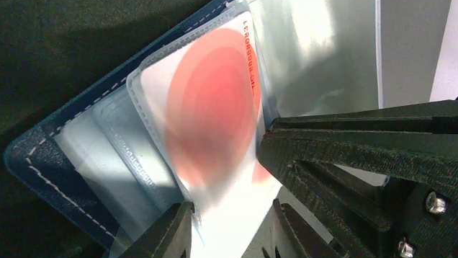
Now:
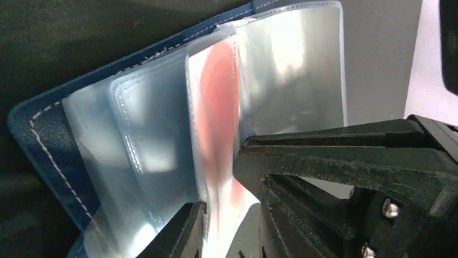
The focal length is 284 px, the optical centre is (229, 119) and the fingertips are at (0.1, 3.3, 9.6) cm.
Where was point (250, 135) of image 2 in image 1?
[276, 117]
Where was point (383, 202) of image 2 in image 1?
[427, 195]
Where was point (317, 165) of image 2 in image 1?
[351, 152]
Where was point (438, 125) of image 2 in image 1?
out of view
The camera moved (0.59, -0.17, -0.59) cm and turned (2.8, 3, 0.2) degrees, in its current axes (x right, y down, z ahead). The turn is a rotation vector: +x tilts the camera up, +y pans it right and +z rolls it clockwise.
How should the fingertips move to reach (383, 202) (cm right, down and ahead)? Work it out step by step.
In image 1: (427, 195)
Lens distortion: small
With the camera's turn undone = (427, 195) rotated by (-2.8, -3, -0.2) degrees = (409, 207)
Shift in x = 409 - 383 = 26 px
Pixels from centre = 409 - 229 = 180 px
Depth = (focal length * move right - pixels from centre * move ahead) / shift = (284 * 0.59 - 180 * (-0.59)) / 26 = (167.56 - (-106.2)) / 26 = 273.76 / 26 = 10.5 cm
Right of the camera = (x - centre x) * depth / focal length = (383 - 229) * 10.5 / 284 = 5.7 cm
Down from the camera = (y - centre y) * depth / focal length = (202 - 119) * 10.5 / 284 = 3.1 cm
Offset = (right, down, depth) - fingertips = (5.7, 3.1, 10.5) - (0.1, 3.3, 9.6) = (5.6, -0.2, 0.9) cm
If I closed now, would that point be between the fingertips? no
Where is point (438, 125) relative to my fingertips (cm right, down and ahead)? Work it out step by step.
In image 1: out of view, so can't triangulate
Depth by eye ~ 12.7 cm
Right of the camera ~ 9.5 cm
Down from the camera ~ 0.2 cm
Offset = (right, down, depth) - fingertips = (9.5, 0.2, 12.7) - (0.1, 3.3, 9.6) = (9.4, -3.1, 3.1) cm
If I closed now, would that point be between the fingertips? no
